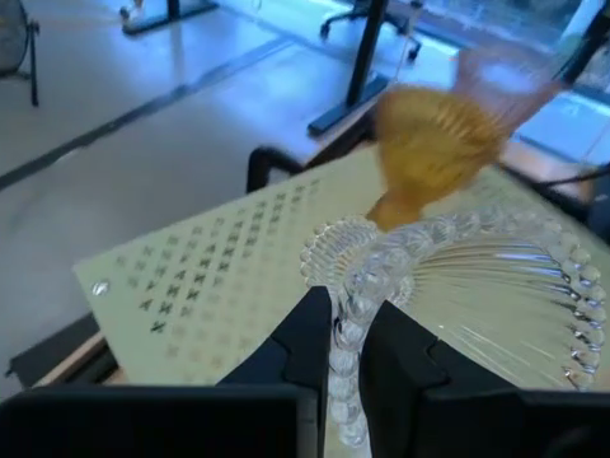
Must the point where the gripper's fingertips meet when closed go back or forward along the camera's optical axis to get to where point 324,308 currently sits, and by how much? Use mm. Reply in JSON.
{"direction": "back", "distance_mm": 19}

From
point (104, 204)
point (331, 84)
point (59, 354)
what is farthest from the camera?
point (331, 84)

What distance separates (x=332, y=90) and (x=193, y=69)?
30.83 inches

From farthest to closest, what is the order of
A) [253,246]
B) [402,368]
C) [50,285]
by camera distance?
[50,285]
[253,246]
[402,368]

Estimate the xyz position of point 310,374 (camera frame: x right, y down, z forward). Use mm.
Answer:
(1, 22, 61)

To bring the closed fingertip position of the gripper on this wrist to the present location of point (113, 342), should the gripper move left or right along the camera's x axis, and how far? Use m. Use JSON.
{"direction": "left", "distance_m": 0.102}

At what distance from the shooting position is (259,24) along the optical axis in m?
2.80

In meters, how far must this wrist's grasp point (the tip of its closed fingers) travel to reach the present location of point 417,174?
0.13

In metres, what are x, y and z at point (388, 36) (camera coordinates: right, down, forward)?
(0.578, -1.338, 2.868)

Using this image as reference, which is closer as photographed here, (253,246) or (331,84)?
(253,246)

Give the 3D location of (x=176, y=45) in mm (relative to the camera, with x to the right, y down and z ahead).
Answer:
(-772, -1097, 2447)

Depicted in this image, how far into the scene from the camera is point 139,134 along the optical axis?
1.83m

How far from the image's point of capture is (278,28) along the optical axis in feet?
9.19

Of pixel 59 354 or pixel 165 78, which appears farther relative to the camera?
pixel 165 78

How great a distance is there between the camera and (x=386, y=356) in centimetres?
7.1

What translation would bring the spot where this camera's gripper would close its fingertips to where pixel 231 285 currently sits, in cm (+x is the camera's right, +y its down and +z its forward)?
(-5.0, 1.2, 12.1)

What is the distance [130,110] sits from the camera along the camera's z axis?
6.349ft

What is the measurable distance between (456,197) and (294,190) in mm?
127

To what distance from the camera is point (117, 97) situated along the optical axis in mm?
1990

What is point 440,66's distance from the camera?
2711mm

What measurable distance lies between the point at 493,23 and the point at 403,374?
10.766ft

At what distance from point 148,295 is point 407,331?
174 mm

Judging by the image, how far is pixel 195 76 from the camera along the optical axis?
87.88 inches

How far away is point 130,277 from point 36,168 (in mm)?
1684

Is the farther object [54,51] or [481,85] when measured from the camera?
[54,51]

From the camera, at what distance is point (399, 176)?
232mm

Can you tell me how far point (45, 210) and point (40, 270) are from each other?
0.27m
